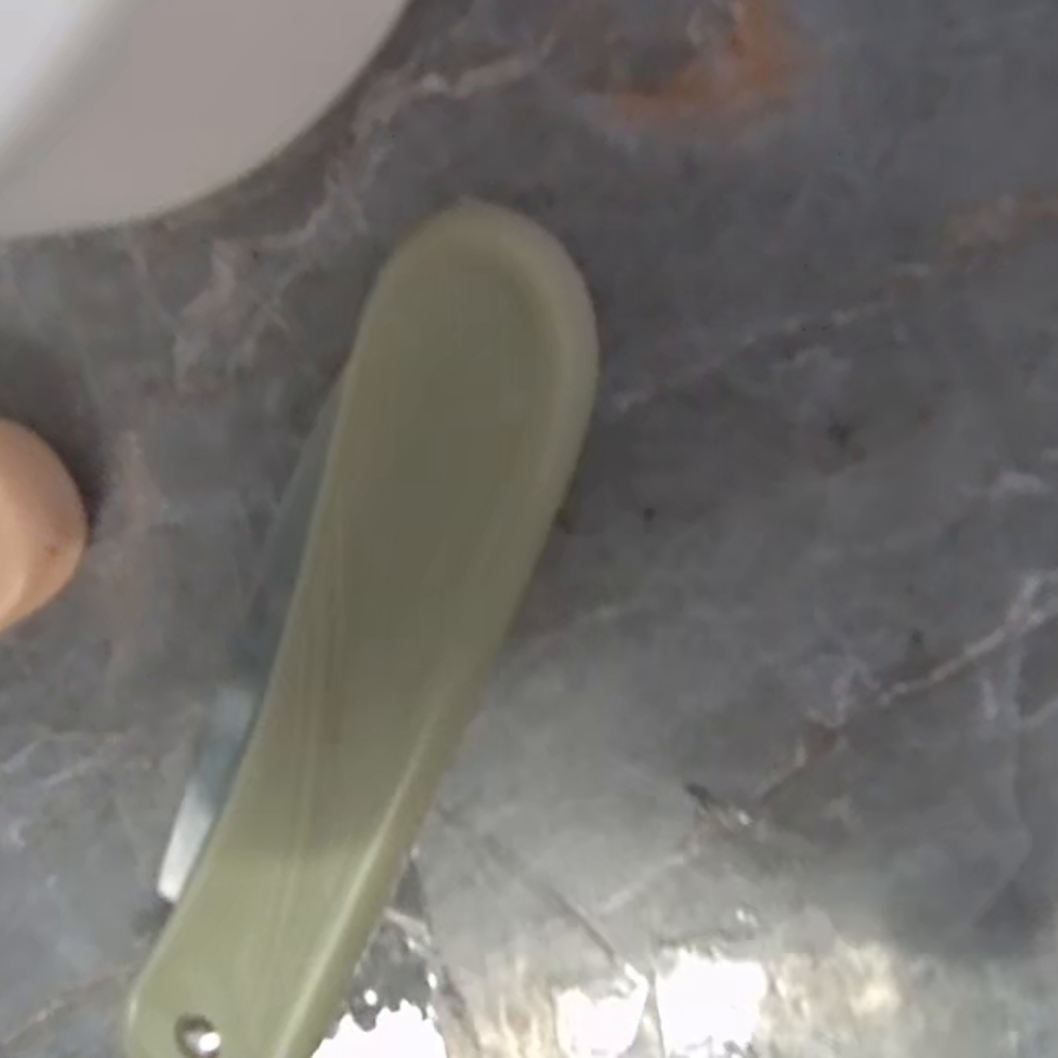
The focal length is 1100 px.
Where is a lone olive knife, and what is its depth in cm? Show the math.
Position in the image: (377, 683)
Edge pixels: (253, 633), (470, 721)
Apparent span = sqrt((470 - 253)^2 + (721 - 633)^2) = 234 px
Actual span: about 2.5 cm
Depth = focal length * actual span / apparent span = 1100 * 2.5 / 234 = 11.8 cm
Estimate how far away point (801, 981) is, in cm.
11.6
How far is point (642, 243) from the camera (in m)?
0.103
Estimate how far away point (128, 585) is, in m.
0.121
